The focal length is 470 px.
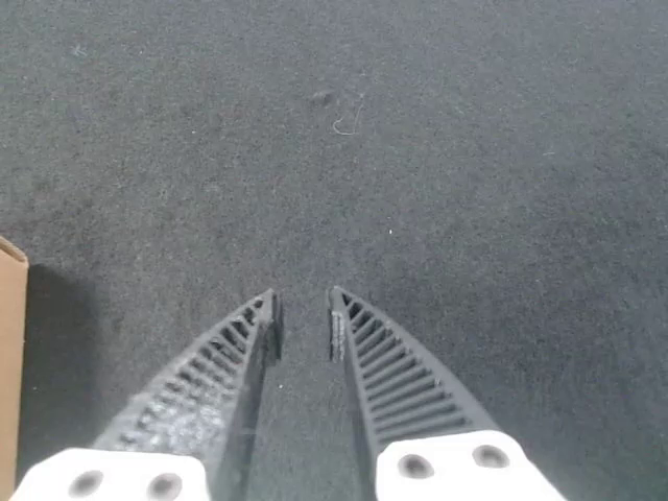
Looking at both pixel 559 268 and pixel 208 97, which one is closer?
pixel 559 268

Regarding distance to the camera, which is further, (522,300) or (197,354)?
(522,300)

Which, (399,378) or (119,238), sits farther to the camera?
(119,238)

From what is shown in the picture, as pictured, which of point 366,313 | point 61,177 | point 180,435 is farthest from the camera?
point 61,177

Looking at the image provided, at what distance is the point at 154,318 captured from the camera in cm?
18.5

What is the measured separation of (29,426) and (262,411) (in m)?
0.08

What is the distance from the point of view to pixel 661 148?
20.6 centimetres

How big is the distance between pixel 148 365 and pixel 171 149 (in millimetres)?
101

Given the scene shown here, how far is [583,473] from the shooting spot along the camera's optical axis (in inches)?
6.04

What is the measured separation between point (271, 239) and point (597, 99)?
0.16 metres

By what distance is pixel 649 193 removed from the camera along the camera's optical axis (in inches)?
7.75

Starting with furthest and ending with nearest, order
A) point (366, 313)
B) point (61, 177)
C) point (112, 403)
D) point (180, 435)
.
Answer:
point (61, 177), point (112, 403), point (366, 313), point (180, 435)

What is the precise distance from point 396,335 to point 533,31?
205mm

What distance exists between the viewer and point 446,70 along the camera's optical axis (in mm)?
234

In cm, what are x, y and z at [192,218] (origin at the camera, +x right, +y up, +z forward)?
(-5.8, 1.1, 20.5)

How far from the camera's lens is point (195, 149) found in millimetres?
222

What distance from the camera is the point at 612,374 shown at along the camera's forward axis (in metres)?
0.17

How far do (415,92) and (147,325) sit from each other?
0.527 ft

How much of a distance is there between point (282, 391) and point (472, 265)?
88mm

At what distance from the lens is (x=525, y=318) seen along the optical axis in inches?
6.97

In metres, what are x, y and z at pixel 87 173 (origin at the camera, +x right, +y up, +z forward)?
(-0.111, 0.033, 0.219)

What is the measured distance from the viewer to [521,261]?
187 millimetres

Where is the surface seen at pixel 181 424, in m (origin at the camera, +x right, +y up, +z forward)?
(-0.027, -0.033, 0.087)
